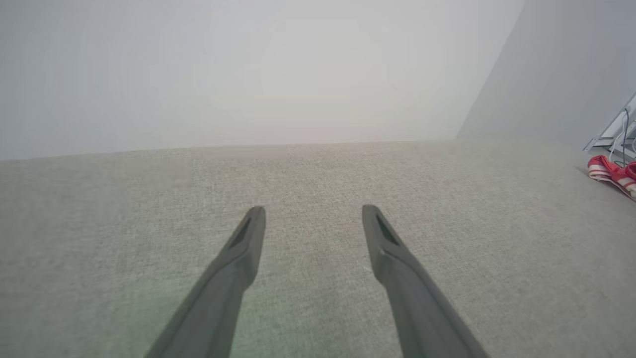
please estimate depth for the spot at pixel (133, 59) 34.1 cm
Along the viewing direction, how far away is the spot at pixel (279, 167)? 22.7 cm
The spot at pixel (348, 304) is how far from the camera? 13.0 cm
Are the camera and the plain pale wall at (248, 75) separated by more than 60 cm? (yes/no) No
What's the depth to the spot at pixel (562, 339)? 13.3 cm
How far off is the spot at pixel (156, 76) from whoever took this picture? 36.4 cm
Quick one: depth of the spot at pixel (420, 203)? 20.8 cm
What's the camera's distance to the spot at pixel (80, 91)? 34.4 cm
